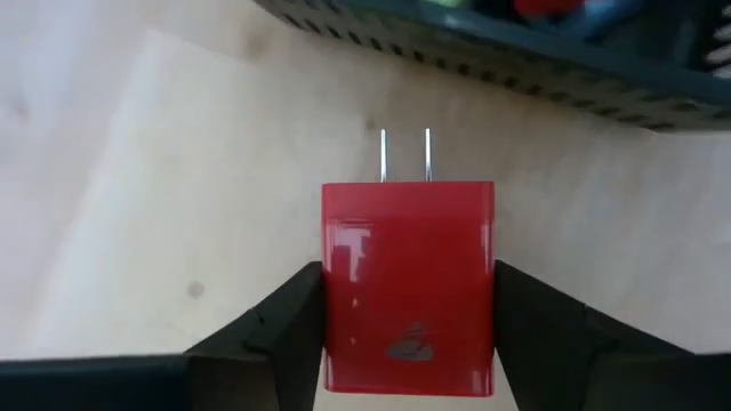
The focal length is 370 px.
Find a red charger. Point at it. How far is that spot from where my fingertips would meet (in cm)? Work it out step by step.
Where the fingertips would meet: at (403, 274), depth ≈ 11.0 cm
Red charger: at (407, 230), depth ≈ 9.2 cm
Forward = object depth - fingertip depth = 9.2 - 11.0 = -1.8 cm
Right of the fingertips ≈ -0.1 cm
Down from the fingertips ≈ -1.4 cm
Total distance = √(forward² + right² + down²) = √((-1.8)² + (-0.1)² + (-1.4)²) = 2.3 cm
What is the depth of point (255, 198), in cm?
13.3
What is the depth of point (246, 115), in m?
0.13
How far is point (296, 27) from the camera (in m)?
0.13
